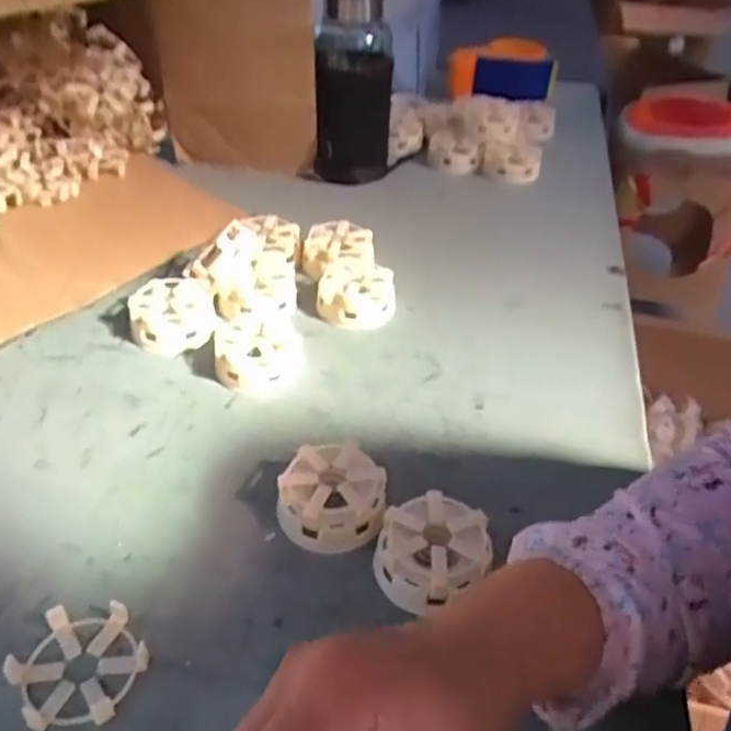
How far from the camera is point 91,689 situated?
13.97 inches

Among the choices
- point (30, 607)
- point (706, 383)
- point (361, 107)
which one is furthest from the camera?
point (706, 383)

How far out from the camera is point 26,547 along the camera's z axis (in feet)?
1.37

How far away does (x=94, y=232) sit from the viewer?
2.296ft

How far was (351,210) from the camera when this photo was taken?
2.863ft

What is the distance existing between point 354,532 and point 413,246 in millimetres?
530

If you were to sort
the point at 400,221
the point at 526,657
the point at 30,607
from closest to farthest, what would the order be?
1. the point at 526,657
2. the point at 30,607
3. the point at 400,221

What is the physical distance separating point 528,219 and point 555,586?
0.66 m

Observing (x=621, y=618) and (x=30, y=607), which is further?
(x=30, y=607)

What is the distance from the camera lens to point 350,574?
42.0 cm

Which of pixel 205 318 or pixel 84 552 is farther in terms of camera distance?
pixel 205 318

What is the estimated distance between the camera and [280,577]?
41.5cm

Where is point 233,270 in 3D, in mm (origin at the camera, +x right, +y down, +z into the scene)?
(-109, -79, 589)

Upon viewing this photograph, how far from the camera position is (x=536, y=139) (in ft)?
3.31

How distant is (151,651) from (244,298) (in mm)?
304

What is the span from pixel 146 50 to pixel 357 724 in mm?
753

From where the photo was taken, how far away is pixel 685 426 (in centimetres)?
119.4

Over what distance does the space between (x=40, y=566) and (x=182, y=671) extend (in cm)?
11.0

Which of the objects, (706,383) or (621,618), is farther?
(706,383)

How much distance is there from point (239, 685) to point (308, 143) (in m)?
0.61

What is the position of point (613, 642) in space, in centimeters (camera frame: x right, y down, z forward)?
(10.5, 11.7, 30.2)

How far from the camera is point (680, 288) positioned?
175.3cm

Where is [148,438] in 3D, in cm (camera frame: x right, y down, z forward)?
(-15.0, 5.1, 49.5)
